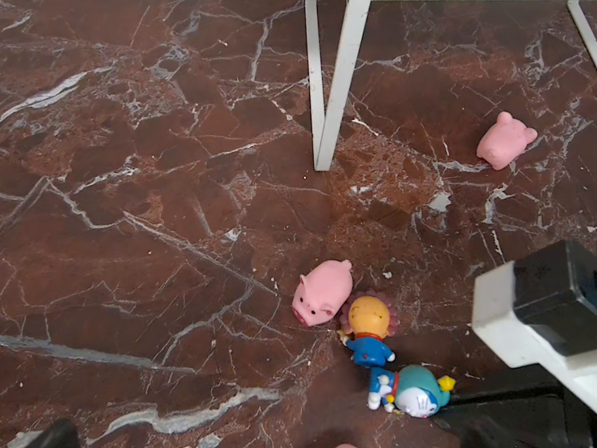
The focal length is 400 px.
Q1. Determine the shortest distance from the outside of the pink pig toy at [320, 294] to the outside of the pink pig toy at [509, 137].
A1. 6 inches.

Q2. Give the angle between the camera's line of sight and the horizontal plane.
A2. 64°.

